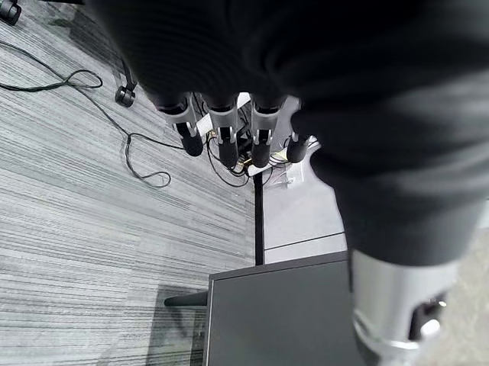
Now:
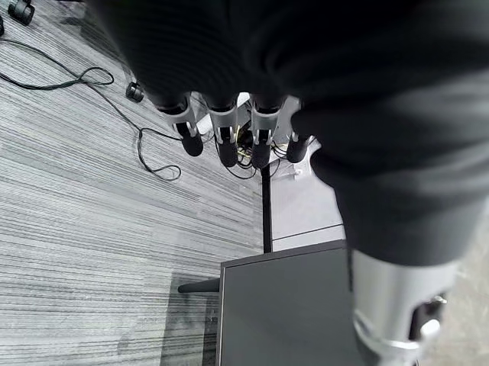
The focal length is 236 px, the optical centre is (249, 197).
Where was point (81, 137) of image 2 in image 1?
[65, 141]
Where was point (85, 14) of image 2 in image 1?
[75, 16]
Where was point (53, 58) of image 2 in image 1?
[40, 59]
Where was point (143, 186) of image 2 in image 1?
[130, 193]
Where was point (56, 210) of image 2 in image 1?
[34, 218]
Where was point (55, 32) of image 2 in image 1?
[42, 33]
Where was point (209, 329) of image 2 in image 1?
[197, 345]
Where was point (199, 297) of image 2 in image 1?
[186, 311]
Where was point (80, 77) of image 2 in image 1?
[67, 79]
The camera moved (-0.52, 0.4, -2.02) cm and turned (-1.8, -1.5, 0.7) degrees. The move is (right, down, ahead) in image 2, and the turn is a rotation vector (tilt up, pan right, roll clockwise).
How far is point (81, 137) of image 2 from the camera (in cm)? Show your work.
In image 1: (65, 141)
Lens distortion: small
Corrected for the turn = (65, 141) rotated by (1.8, 1.5, -0.7) degrees = (73, 136)
Shift in x = 73 − 81 = -8 px, too small to triangulate
Estimated depth ≈ 60.0 cm
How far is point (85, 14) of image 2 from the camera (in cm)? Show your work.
In image 1: (75, 16)
Lens distortion: small
Corrected for the turn = (75, 16) rotated by (1.8, 1.5, -0.7) degrees = (78, 10)
Shift in x = 78 − 85 = -7 px, too small to triangulate
Estimated depth ≈ 70.1 cm
